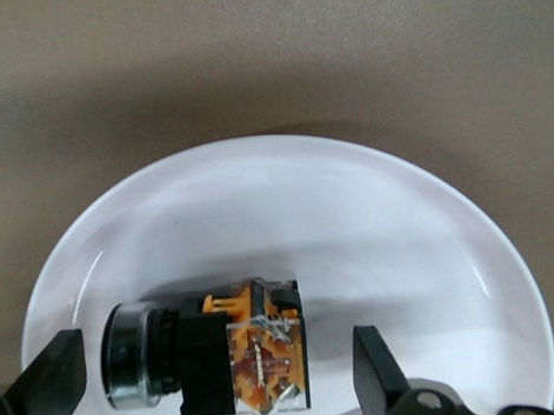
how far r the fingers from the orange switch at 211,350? 1.7 cm
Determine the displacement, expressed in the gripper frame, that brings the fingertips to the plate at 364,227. Right: 5.1 cm, up: 4.0 cm, back: 0.0 cm
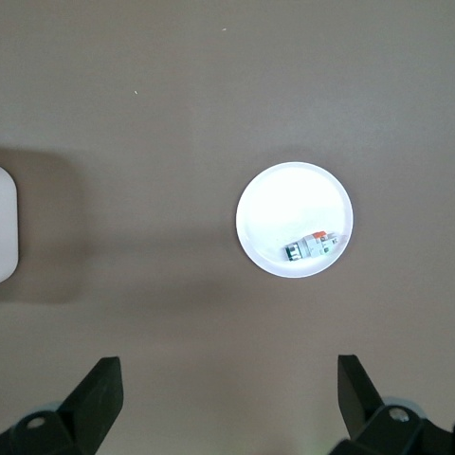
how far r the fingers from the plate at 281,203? 44.3 cm
